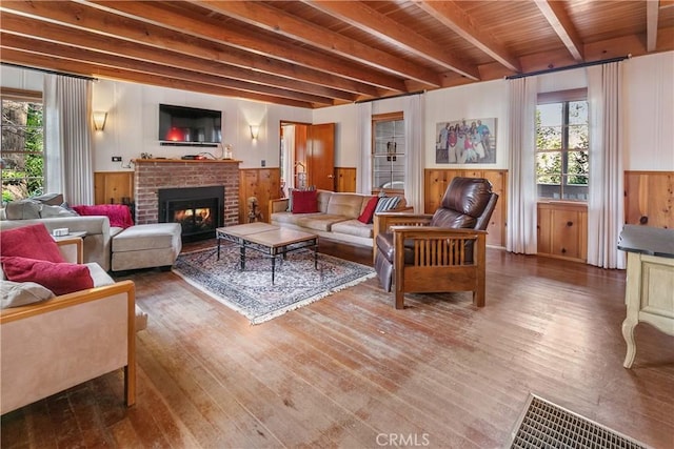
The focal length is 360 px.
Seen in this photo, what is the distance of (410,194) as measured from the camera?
6055 mm

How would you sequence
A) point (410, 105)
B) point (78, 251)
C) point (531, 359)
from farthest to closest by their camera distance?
point (410, 105)
point (78, 251)
point (531, 359)

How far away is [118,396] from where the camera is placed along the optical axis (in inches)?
74.1

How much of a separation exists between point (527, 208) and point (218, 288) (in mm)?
4038

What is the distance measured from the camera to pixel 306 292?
3.37 metres

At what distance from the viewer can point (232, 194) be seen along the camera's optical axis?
644 centimetres

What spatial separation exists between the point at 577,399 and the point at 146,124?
19.8 ft

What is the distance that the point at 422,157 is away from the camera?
5.91 meters

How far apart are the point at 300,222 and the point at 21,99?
384cm

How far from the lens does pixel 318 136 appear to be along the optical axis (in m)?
7.46

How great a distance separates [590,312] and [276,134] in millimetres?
5948

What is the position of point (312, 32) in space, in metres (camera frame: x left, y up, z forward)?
(0.24, 1.90, 3.54)

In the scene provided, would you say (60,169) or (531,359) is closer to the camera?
(531,359)

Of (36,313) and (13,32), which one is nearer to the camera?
(36,313)

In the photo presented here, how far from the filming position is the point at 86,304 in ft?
5.35

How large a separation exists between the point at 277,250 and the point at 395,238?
1.28 meters

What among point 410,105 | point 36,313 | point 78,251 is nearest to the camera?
point 36,313

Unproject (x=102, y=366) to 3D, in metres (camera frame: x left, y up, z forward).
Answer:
(1.13, -0.68, 1.73)

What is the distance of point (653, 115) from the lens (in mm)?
3951

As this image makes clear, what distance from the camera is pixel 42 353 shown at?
1.52 m

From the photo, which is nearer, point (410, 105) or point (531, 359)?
point (531, 359)

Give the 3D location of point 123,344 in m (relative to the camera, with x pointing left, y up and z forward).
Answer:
(1.06, -0.60, 1.78)

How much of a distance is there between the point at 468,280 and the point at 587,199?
2.60 metres
